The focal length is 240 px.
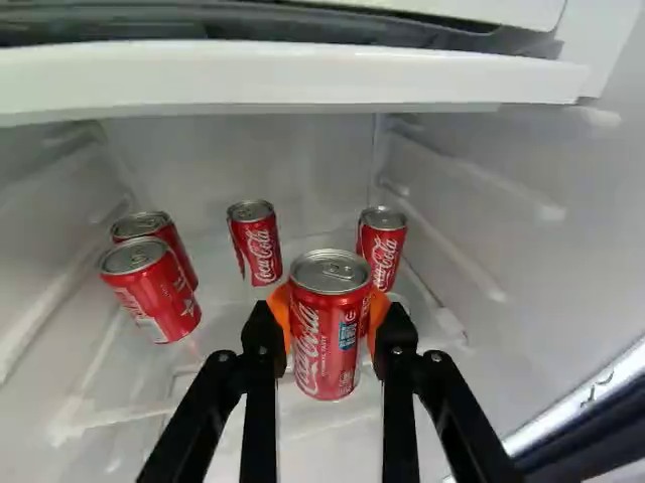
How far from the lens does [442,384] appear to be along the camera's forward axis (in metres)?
0.110

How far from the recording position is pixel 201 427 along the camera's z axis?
91 mm

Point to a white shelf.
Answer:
(302, 77)

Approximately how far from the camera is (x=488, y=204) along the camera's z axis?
0.216m

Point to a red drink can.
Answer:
(328, 337)

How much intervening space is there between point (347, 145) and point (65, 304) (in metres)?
0.399

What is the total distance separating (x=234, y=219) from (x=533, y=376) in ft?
1.063

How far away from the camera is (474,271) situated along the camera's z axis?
243 millimetres

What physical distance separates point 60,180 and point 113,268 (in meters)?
0.125

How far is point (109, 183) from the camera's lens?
309 millimetres

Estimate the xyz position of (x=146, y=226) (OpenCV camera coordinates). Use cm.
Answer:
(-19.8, -2.9, 25.5)

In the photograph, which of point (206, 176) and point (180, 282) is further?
point (206, 176)

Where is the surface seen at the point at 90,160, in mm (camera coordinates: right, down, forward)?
(-292, -113, 283)

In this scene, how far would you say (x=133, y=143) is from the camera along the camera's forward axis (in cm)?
33.4

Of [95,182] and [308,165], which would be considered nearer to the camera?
[95,182]

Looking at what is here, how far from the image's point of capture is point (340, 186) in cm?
43.5

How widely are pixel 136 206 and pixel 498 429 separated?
0.539 m

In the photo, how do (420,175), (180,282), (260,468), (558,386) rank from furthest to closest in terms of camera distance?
1. (420,175)
2. (180,282)
3. (558,386)
4. (260,468)

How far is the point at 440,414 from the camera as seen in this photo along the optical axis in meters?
0.111
